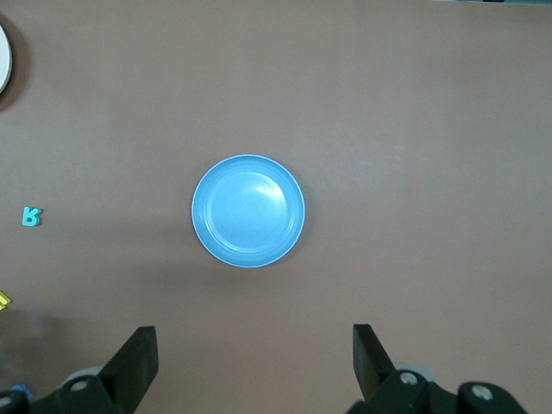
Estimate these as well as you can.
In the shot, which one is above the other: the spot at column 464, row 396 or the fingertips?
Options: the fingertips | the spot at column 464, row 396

the fingertips

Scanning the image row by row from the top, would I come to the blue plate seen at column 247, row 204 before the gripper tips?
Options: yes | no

yes

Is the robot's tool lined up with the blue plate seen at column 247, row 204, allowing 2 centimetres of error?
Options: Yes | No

No

